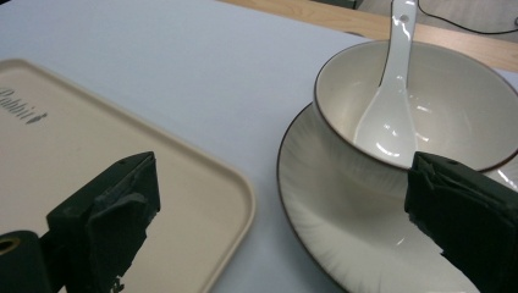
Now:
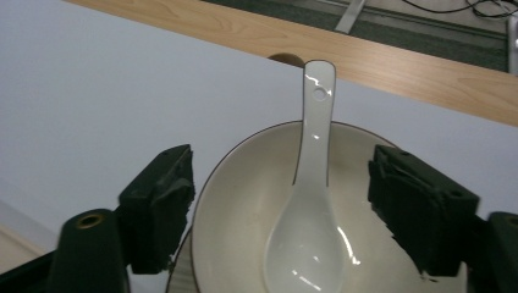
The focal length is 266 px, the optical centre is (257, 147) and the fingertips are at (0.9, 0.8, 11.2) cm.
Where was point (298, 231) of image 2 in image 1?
[382, 116]
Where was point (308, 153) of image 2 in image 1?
[393, 62]
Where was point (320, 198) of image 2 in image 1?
[400, 96]
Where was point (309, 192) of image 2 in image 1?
[391, 94]
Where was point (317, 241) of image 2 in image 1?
[396, 123]
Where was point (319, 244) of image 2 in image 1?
[397, 125]
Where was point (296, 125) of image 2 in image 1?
[384, 43]
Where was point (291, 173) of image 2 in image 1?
[377, 79]
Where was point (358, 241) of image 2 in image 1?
[427, 127]
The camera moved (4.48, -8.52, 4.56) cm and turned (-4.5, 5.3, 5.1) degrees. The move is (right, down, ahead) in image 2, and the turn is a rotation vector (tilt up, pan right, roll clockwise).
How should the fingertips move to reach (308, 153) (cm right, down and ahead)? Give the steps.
Same point in image 1: (393, 62)
Lens distortion: small
Corrected for the turn = (393, 62) rotated by (4.5, -5.3, -5.1) degrees = (358, 32)
Shift in y = 32 - 153 = -121 px
Pixels from centre = 32 - 147 = -115 px
Depth = (focal length * move down - pixels from centre * move ahead) / shift = (266 * (-8.52) - (-115) * 4.56) / (-121) = (-2266.32 - (-524.4)) / (-121) = -1741.92 / (-121) = 14.4 cm
Right of the camera = (x - centre x) * depth / focal length = (308 - 257) * 14.4 / 266 = 2.8 cm
Down from the camera = (y - centre y) * depth / focal length = (153 - 147) * 14.4 / 266 = 0.3 cm
Offset = (right, down, depth) - fingertips = (2.8, 0.3, 14.4) - (0.9, 0.8, 11.2) = (1.9, -0.5, 3.2) cm
Between the fingers? no
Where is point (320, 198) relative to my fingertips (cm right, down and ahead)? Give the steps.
Same point in image 1: (400, 96)
Lens distortion: small
Corrected for the turn = (400, 96) rotated by (4.5, -5.3, -5.1) degrees = (366, 65)
Shift in y = 65 - 198 = -133 px
Pixels from centre = 65 - 147 = -82 px
Depth = (focal length * move down - pixels from centre * move ahead) / shift = (266 * (-8.52) - (-82) * 4.56) / (-133) = (-2266.32 - (-373.92)) / (-133) = -1892.4 / (-133) = 14.2 cm
Right of the camera = (x - centre x) * depth / focal length = (320 - 257) * 14.2 / 266 = 3.4 cm
Down from the camera = (y - centre y) * depth / focal length = (198 - 147) * 14.2 / 266 = 2.7 cm
Offset = (right, down, depth) - fingertips = (3.4, 2.7, 14.2) - (0.9, 0.8, 11.2) = (2.5, 1.9, 3.0) cm
Between the fingers? no
